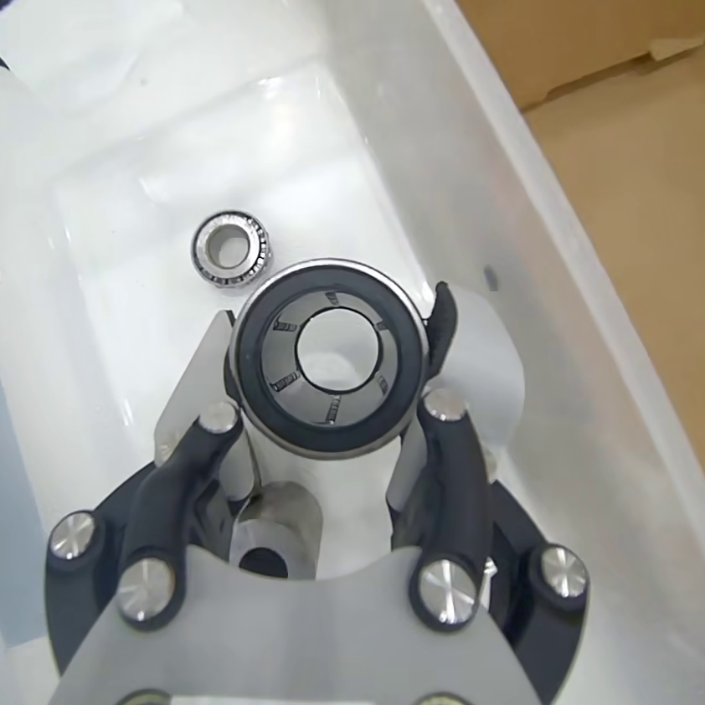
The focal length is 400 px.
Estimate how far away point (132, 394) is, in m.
0.201
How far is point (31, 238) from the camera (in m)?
0.215
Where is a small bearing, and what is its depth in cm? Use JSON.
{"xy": [232, 245], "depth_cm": 19.7}
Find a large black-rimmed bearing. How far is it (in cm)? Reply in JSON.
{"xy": [328, 367], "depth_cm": 18.4}
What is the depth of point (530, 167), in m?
0.100
